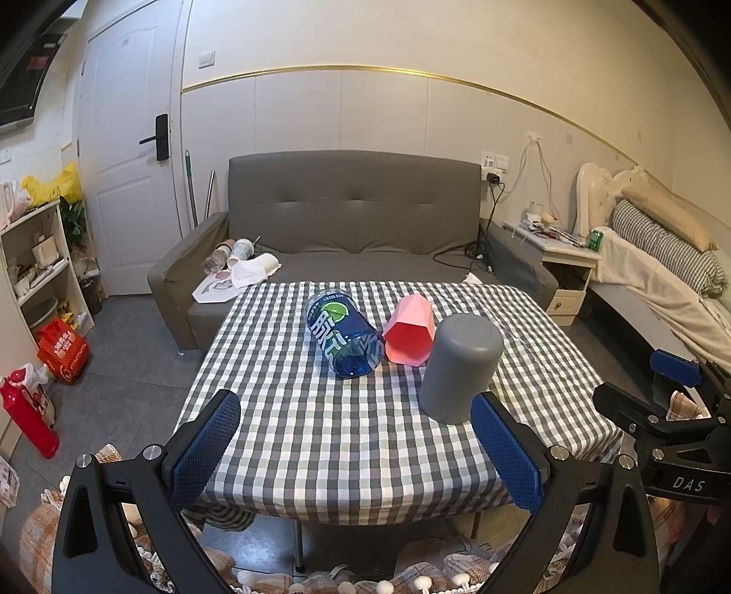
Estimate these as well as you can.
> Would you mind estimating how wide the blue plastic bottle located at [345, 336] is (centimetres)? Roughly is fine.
6 cm
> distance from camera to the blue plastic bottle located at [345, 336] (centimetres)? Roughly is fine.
29 cm
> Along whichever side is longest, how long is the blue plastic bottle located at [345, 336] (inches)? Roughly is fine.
5 in
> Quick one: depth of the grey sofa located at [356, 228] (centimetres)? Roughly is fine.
118 cm
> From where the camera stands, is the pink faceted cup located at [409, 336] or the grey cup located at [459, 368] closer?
the grey cup
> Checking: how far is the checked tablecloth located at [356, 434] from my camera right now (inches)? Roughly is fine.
10 in
